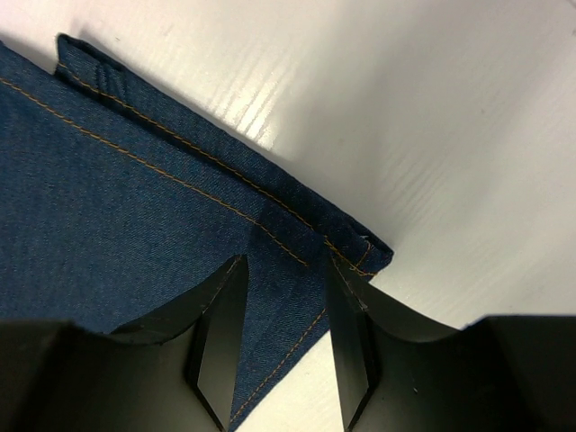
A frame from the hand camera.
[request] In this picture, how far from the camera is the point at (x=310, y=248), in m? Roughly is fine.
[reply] Roughly 0.16 metres.
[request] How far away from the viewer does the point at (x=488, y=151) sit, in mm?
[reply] Somewhere near 136 millimetres.
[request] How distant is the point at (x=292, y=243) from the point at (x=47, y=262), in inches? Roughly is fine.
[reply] It's about 5 inches.
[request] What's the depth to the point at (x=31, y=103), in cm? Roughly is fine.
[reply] I'd estimate 15 centimetres.
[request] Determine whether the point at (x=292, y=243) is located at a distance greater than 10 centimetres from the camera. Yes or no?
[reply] Yes
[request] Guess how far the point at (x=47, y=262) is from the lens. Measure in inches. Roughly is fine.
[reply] Roughly 7 inches.
